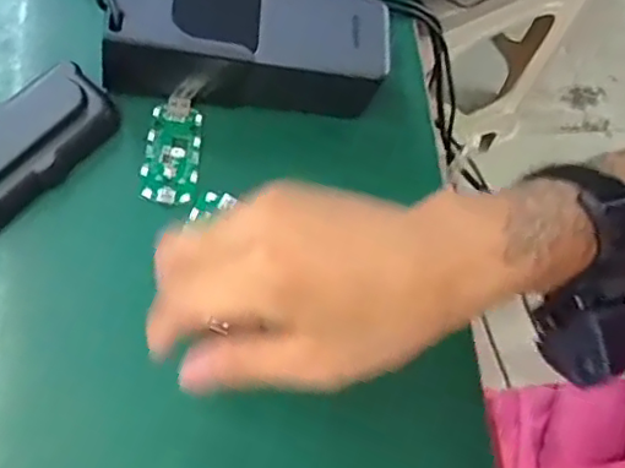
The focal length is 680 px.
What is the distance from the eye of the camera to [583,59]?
1327 mm

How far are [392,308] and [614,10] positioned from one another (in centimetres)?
127.7

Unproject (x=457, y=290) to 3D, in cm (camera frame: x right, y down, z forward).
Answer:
(5.5, 2.1, 28.4)

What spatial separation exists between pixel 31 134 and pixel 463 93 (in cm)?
103.0

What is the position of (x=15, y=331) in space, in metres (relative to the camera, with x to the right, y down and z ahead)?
(-0.155, 0.051, 0.342)

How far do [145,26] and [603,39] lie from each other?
1.21 metres

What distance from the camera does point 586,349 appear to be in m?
0.32

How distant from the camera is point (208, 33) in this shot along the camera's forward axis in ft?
1.14

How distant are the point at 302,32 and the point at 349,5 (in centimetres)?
3.5

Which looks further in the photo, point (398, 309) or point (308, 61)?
point (308, 61)

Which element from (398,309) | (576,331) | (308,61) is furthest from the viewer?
(308,61)

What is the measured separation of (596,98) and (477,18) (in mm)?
647

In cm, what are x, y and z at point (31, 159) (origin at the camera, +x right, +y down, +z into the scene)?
(-14.8, -3.9, 34.0)

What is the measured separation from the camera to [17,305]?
0.34 m

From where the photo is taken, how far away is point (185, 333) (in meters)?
0.28

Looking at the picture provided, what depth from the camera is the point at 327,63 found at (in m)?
0.37

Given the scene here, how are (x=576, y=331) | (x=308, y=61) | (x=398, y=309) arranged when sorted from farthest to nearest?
(x=308, y=61) → (x=576, y=331) → (x=398, y=309)

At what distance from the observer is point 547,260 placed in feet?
0.98

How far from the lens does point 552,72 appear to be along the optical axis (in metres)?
1.31

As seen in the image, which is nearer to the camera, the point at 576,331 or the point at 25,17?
the point at 576,331

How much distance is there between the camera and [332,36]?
37.3cm
